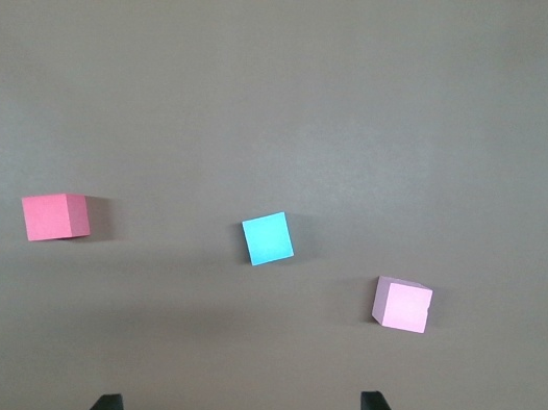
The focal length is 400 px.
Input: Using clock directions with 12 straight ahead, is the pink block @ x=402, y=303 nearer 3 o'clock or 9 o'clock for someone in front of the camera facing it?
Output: 9 o'clock
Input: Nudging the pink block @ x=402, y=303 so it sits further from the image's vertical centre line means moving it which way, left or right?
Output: right
